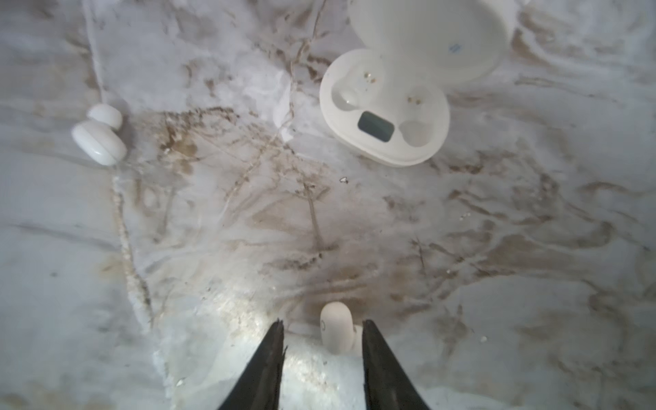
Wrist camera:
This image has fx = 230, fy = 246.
Input: Within 4 cm, is the end effector aimed at the white charging case @ column 384, row 117? (Y/N)
Output: N
Input: The white charging case @ column 384, row 117: still ahead of the fingertips after they advance 9 cm in the direction they face? (Y/N)
Output: N
